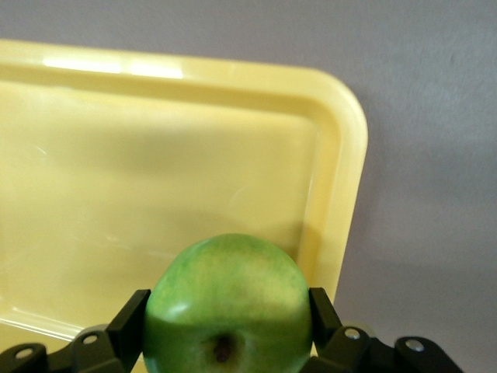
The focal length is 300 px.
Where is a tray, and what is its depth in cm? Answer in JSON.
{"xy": [138, 155], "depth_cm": 21.0}
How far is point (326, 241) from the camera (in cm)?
17.0
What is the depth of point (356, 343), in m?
0.101
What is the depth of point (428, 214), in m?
0.186
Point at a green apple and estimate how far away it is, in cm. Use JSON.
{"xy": [228, 310], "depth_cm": 12.0}
